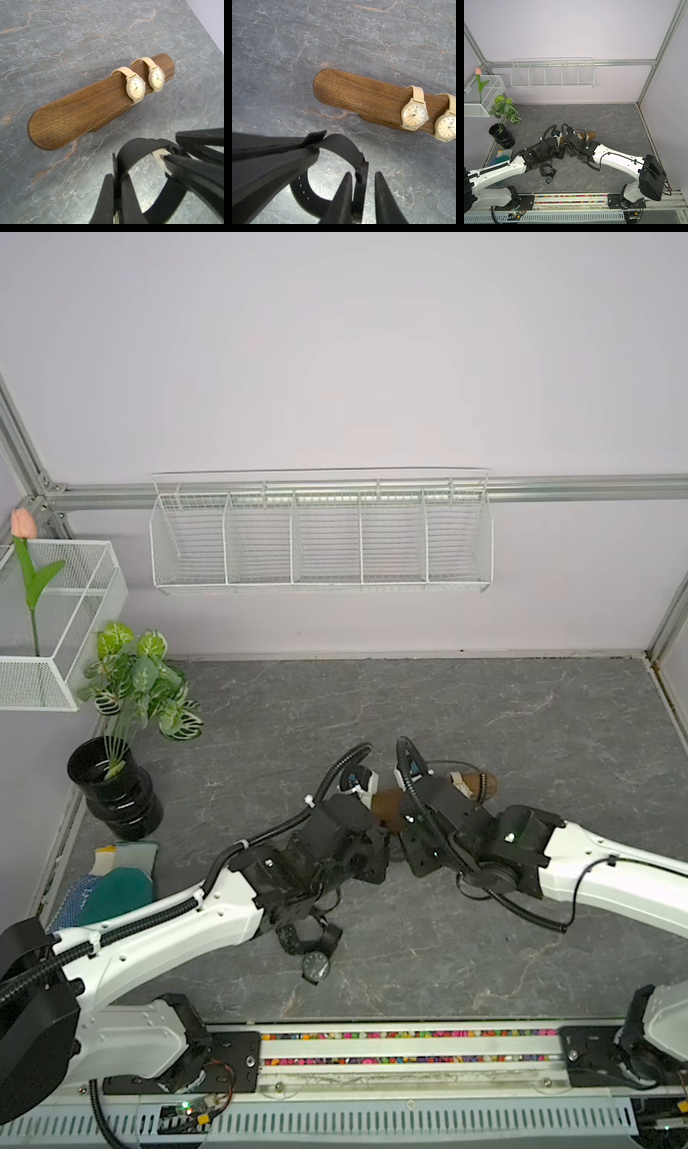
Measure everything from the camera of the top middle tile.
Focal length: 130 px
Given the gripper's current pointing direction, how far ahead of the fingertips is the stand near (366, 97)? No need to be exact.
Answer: approximately 10 centimetres
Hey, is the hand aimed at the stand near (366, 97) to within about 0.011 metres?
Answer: no
